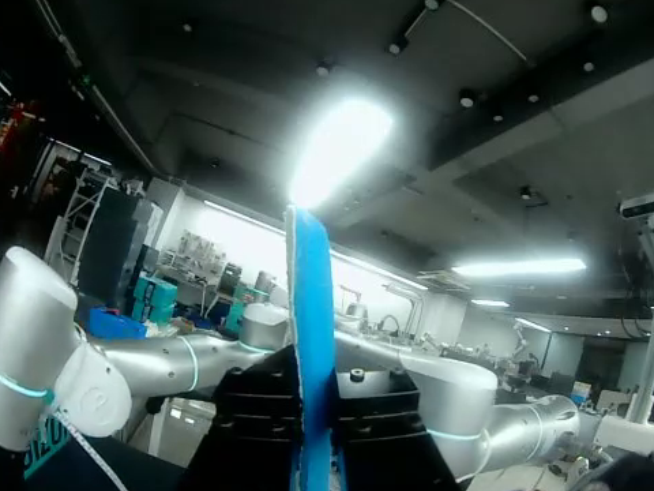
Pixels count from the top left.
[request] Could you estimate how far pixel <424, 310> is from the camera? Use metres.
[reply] The depth is 4.748 m.
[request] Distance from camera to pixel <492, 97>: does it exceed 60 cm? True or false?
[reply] true
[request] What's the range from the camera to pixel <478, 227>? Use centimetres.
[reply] 294.5 cm from the camera.
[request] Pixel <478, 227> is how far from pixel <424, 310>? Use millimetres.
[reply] Best guess: 2240 mm.
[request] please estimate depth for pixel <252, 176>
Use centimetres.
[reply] 372.2 cm, roughly.
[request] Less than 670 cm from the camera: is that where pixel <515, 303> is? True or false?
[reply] true
